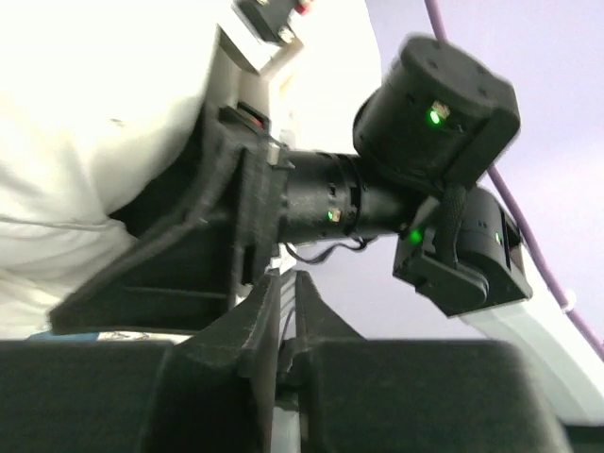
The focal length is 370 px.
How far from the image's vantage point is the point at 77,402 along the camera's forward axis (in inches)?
1.18

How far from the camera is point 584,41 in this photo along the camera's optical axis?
58.0 cm

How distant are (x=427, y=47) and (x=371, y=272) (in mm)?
618

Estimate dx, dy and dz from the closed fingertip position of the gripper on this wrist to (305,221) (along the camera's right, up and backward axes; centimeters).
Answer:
(0.7, 2.4, -5.2)

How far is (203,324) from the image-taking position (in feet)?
0.598

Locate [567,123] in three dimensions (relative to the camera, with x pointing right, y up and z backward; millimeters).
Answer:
(429, 176, -597)

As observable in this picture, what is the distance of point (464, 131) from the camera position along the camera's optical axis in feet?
0.587

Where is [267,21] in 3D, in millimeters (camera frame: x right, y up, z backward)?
(-17, 93, -163)

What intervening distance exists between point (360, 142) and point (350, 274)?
59.5 centimetres

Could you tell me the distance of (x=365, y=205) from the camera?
21.5 centimetres

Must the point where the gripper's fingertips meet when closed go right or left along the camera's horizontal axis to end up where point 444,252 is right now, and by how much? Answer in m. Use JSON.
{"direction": "right", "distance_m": 0.087}

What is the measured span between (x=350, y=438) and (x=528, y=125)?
722mm

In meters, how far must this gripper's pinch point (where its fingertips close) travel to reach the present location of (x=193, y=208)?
0.049

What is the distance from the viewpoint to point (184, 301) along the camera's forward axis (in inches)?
6.94

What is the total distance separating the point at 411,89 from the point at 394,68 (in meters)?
0.015

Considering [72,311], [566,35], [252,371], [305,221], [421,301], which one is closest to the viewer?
[252,371]

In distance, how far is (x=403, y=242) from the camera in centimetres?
23.2

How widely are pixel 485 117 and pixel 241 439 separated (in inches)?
6.75

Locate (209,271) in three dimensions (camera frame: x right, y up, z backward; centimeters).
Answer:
(-4.5, -1.9, -17.2)

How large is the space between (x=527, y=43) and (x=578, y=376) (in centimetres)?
55.2

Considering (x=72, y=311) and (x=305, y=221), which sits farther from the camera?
(x=305, y=221)

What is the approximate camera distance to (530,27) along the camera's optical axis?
0.599 metres

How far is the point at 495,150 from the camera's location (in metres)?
0.187

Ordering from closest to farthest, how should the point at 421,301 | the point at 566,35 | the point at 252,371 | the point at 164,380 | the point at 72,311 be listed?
the point at 164,380, the point at 252,371, the point at 72,311, the point at 566,35, the point at 421,301

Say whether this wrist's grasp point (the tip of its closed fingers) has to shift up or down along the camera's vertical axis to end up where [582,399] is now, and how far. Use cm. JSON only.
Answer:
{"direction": "down", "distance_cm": 11.8}

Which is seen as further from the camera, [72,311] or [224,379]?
[72,311]

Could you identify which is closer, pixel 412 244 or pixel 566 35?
pixel 412 244
